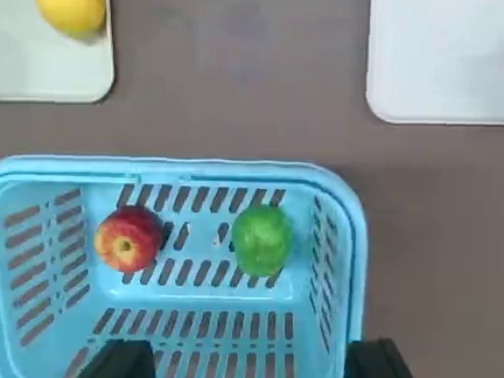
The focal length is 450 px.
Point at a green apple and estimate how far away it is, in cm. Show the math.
Location: (261, 239)
Edge pixels: (261, 204), (261, 277)
Size in pixels = 277 − 204 = 73 px
Physical size ≈ 7.6 cm
Depth = focal length × physical size / size in pixels = 450 × 7.6 / 73 = 46.8 cm
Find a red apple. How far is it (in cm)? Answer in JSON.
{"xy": [130, 239], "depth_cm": 47.1}
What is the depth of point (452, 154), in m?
0.503
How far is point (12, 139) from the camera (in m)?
0.502
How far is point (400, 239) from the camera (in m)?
0.529
